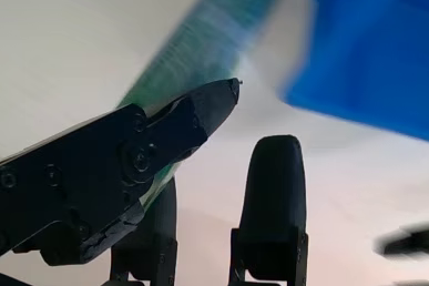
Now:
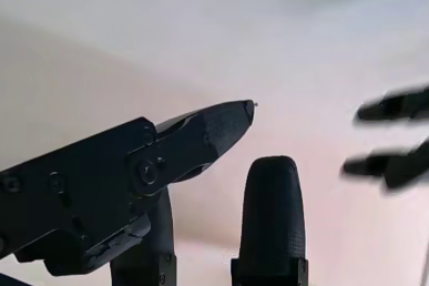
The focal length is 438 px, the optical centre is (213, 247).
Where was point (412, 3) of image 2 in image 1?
[420, 152]
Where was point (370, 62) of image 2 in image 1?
[388, 198]
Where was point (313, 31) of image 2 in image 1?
[331, 177]
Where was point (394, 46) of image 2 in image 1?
[408, 184]
